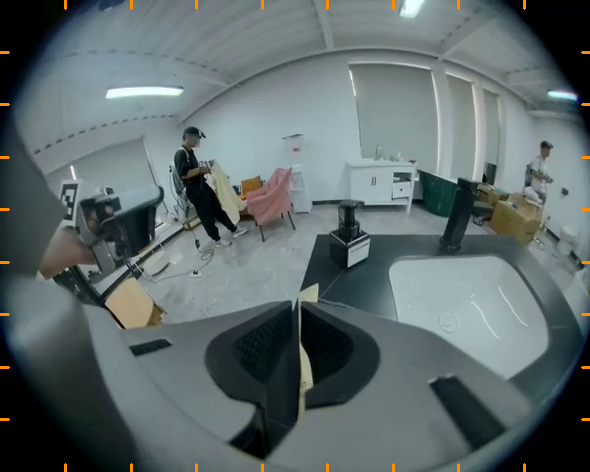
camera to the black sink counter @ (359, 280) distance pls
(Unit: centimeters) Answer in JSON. {"estimate_cm": 27}
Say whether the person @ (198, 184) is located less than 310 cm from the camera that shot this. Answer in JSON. {"estimate": true}
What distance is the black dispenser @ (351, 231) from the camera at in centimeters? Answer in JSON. {"estimate_cm": 30}
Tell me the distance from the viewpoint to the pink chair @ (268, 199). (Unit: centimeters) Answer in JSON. {"estimate_cm": 182}
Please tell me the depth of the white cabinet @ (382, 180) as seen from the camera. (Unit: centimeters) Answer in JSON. {"estimate_cm": 183}
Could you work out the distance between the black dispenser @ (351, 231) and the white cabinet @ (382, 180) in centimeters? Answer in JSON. {"estimate_cm": 211}
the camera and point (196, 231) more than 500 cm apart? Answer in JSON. {"estimate": false}
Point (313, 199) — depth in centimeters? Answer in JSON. {"estimate_cm": 288}
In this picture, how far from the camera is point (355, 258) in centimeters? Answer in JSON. {"estimate_cm": 30}
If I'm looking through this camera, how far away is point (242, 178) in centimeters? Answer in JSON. {"estimate_cm": 307}
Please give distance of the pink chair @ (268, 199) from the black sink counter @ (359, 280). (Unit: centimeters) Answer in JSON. {"estimate_cm": 172}
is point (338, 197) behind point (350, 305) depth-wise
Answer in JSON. {"estimate": true}
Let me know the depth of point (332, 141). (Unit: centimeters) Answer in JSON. {"estimate_cm": 218}
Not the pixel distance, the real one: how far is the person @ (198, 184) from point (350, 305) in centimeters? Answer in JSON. {"estimate_cm": 202}
